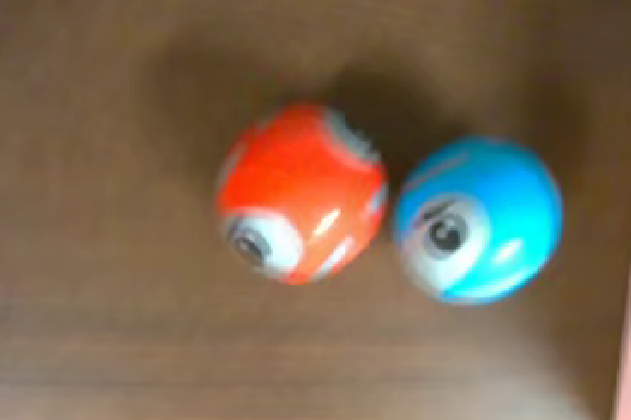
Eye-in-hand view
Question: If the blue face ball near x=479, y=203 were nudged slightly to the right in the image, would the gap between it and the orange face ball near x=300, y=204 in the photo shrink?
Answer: no

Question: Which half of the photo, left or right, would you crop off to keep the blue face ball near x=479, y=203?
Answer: left

